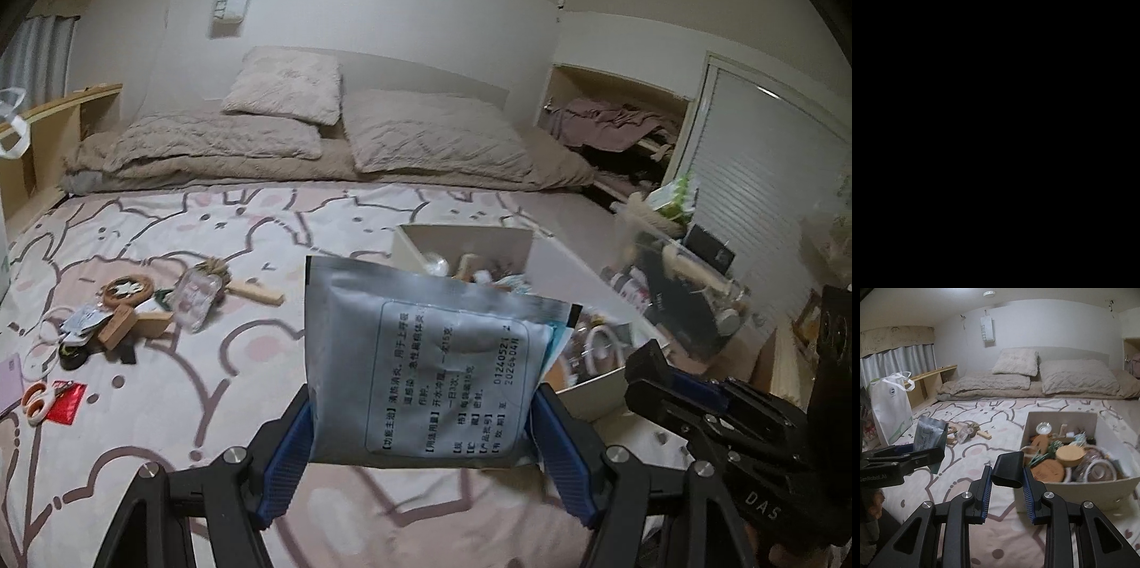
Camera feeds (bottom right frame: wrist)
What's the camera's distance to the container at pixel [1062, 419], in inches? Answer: 16.7in, roughly.
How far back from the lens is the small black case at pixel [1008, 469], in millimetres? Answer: 107mm from the camera.
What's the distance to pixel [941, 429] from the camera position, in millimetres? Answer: 146mm.
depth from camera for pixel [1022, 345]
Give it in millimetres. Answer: Maybe 1136mm.
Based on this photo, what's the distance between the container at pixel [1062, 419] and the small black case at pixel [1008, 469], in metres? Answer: They're about 0.385m apart.
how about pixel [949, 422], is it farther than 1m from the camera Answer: no
